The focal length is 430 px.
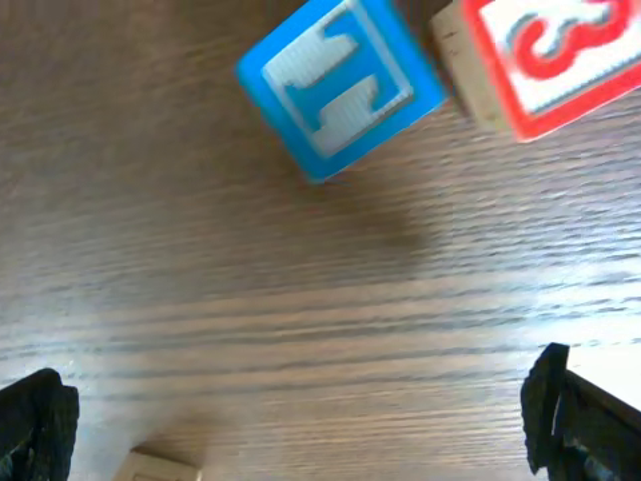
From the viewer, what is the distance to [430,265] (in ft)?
0.430

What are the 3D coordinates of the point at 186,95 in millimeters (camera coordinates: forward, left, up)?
(117, 37, 40)

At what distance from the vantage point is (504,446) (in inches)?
6.03

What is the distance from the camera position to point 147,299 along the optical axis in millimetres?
139

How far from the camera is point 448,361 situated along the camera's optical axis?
14.2cm

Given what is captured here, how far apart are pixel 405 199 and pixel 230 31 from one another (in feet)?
0.214

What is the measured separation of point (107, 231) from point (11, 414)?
71mm

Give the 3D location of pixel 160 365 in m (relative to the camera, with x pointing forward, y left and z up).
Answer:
(0.148, 0.057, -0.044)

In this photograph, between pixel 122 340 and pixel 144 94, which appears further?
pixel 122 340

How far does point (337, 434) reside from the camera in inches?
6.10

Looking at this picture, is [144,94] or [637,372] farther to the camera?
[637,372]

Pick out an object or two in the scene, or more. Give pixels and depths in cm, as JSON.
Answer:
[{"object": "blue block", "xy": [338, 83], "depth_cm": 8.6}]

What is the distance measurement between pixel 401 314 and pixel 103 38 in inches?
4.62

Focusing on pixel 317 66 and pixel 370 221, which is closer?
pixel 317 66

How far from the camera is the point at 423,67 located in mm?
85

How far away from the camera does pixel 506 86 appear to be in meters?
0.085

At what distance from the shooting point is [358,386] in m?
0.147
